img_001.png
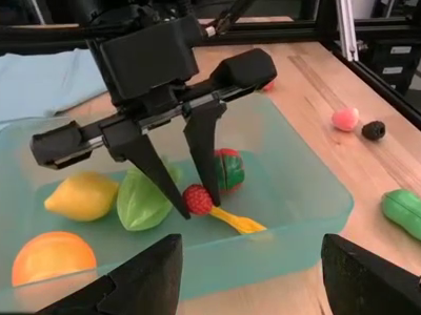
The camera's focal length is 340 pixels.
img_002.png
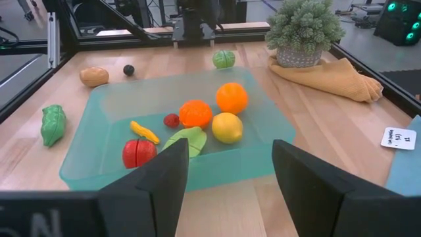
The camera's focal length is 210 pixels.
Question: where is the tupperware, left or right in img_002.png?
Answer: left

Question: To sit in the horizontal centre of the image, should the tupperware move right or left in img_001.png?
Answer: left

